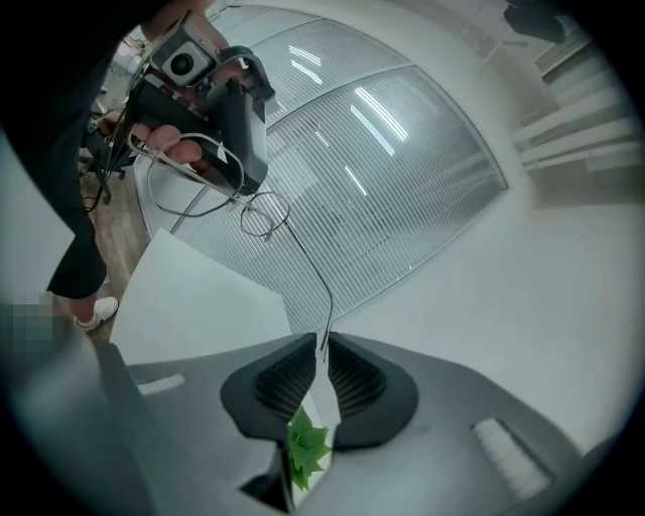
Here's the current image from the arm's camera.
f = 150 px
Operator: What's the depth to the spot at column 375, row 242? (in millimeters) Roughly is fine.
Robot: 697 mm
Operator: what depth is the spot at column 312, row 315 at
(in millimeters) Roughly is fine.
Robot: 789 mm
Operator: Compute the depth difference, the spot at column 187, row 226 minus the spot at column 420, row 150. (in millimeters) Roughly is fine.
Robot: 172 mm
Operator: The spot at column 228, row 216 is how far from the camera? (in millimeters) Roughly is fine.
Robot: 727 mm
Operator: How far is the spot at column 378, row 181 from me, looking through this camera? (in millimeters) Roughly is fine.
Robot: 648 mm
